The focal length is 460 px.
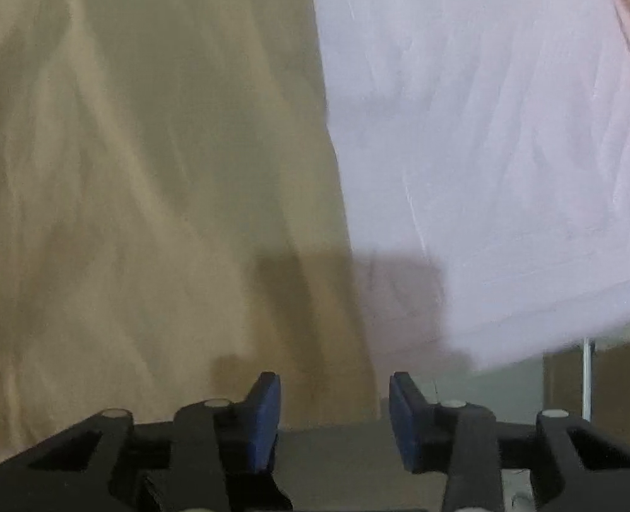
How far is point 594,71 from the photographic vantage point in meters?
0.224

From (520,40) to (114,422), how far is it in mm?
263

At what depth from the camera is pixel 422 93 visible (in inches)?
8.84

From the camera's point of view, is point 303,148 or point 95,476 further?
point 303,148

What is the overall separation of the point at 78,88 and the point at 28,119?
34 mm

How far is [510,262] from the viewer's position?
0.699ft

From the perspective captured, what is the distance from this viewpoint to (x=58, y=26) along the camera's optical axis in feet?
0.728

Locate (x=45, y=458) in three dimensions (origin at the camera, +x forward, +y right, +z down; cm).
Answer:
(6.9, -4.9, 3.6)

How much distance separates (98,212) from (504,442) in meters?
0.200

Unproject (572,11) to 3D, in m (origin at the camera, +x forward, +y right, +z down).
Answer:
(0.230, 0.156, -0.154)

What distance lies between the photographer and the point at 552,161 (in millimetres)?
218

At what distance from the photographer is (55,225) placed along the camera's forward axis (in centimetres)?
20.7

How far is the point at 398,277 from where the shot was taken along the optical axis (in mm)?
214

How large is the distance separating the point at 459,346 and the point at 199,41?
7.97 inches

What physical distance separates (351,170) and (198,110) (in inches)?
3.18

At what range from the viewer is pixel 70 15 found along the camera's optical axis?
223mm

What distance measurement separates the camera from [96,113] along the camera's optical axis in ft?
0.705

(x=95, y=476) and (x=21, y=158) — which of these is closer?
(x=95, y=476)

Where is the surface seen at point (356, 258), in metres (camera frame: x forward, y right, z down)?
(0.214, 0.019, 0.001)

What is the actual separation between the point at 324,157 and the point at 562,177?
123 millimetres
